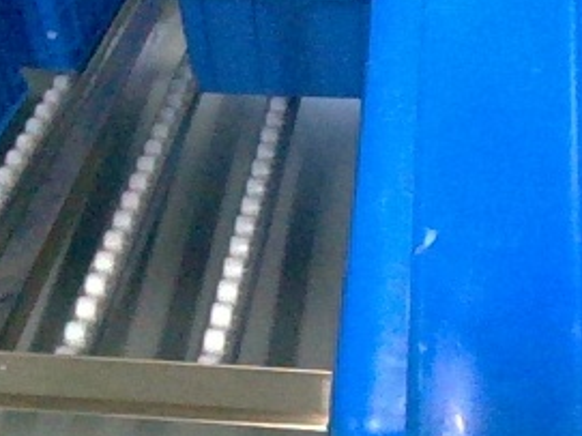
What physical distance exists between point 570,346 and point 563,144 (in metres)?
0.018

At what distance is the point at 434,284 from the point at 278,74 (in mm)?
1067

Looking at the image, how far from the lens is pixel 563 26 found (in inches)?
3.17

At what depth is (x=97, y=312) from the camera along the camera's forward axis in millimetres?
908

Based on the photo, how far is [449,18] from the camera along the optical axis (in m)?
0.083

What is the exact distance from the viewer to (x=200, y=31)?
1103 millimetres

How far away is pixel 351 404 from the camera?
7.8 centimetres

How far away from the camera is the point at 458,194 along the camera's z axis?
7.4 centimetres

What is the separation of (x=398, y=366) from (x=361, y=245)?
0.012 meters

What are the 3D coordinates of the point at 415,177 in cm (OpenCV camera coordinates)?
(1.1, -0.3, 7.6)

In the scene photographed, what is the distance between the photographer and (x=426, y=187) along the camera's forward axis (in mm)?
75

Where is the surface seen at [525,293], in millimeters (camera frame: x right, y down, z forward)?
(19, 6, 70)

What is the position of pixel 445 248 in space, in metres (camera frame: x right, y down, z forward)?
(0.013, 0.003, 0.073)

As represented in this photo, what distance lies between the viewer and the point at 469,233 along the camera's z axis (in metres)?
0.073

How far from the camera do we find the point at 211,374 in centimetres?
85.5
